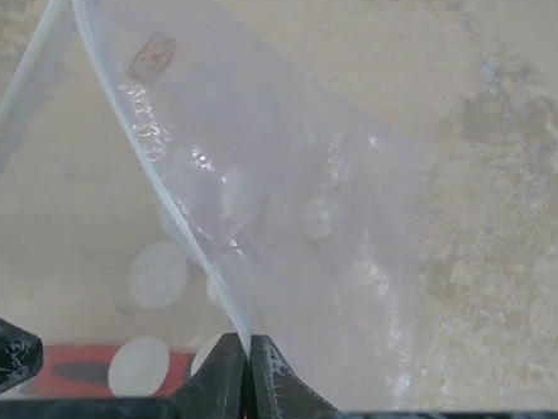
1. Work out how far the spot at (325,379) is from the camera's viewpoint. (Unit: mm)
339
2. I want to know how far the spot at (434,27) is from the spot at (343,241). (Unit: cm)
20.9
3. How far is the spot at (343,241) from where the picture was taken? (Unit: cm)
37.2
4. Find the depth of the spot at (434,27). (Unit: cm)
45.6
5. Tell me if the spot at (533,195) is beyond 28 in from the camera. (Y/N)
N
